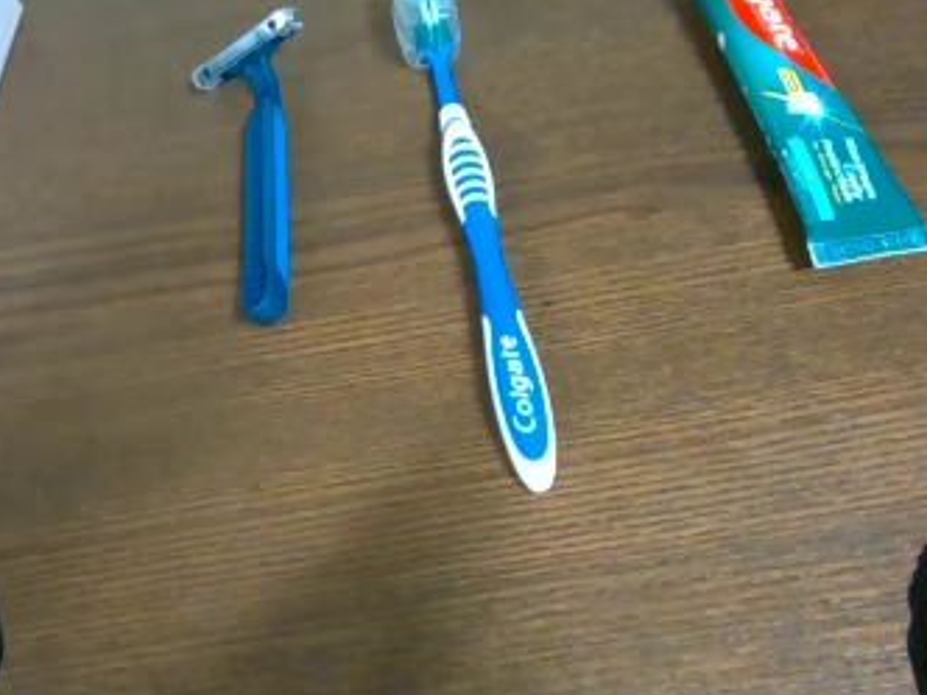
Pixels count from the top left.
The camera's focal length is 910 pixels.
(1) From the camera's view, which of the two is not the rightmost: the toothpaste tube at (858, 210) or the handle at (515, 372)?
Solution: the handle
(2) To set a cup at the far right of the pair in the image, next to which object should it go, the toothpaste tube or the handle?
Solution: the toothpaste tube
